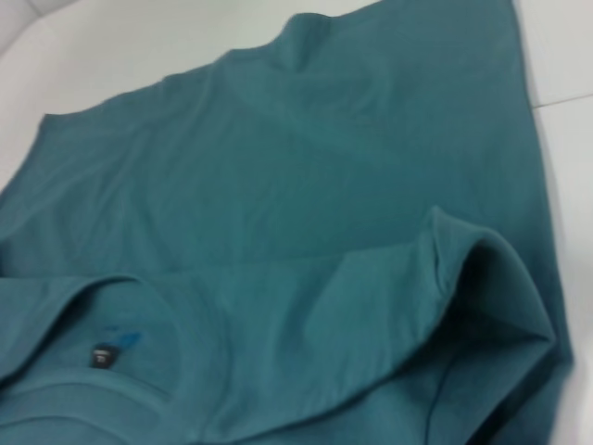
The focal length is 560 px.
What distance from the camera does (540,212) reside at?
0.935 ft

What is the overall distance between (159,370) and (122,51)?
1.747 ft

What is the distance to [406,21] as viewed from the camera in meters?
0.467

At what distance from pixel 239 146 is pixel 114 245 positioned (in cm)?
12.2

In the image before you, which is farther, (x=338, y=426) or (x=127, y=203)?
(x=127, y=203)

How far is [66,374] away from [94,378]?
0.027 meters

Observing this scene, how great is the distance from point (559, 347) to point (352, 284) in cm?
10.0

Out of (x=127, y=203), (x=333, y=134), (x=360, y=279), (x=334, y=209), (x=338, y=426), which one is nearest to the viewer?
(x=338, y=426)

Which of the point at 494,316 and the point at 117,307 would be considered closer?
the point at 494,316

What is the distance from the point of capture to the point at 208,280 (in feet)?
1.150

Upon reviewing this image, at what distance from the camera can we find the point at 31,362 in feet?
1.240

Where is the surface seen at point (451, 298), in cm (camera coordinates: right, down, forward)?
(6.8, 3.4, 25.6)

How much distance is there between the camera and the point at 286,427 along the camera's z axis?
25.9cm

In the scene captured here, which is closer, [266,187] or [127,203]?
[266,187]

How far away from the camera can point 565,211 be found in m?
0.280

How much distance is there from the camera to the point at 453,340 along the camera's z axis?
0.255m

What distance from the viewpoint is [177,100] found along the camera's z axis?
561 mm

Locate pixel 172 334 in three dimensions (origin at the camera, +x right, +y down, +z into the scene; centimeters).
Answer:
(-7.7, 6.6, 33.6)

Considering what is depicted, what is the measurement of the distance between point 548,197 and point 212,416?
0.667 ft

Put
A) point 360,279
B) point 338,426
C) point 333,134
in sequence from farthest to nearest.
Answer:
point 333,134, point 360,279, point 338,426

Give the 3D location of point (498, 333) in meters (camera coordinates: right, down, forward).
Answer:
(0.087, 0.048, 0.249)

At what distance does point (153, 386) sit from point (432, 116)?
0.783 ft

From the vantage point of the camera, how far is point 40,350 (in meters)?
0.382
